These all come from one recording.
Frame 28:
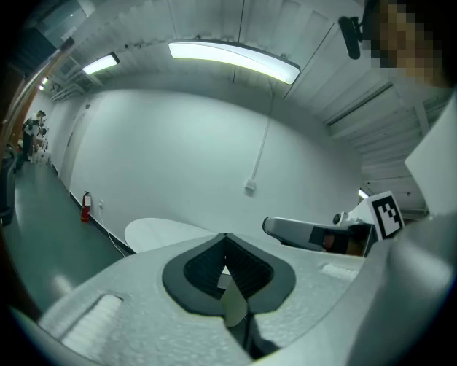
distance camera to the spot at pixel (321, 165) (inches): 46.5
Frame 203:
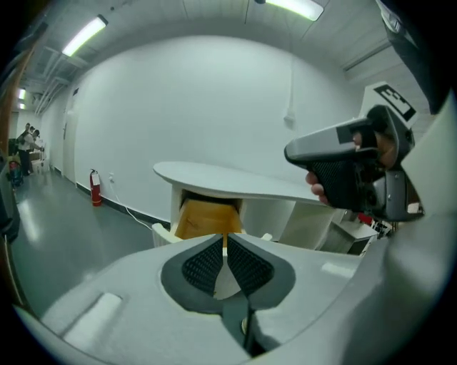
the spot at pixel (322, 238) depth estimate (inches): 24.6
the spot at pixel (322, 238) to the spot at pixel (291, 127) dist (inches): 38.5
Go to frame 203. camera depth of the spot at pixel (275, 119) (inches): 32.3
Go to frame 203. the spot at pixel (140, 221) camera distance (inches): 38.1
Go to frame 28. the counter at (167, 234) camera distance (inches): 27.4
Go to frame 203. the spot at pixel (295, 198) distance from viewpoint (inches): 15.5
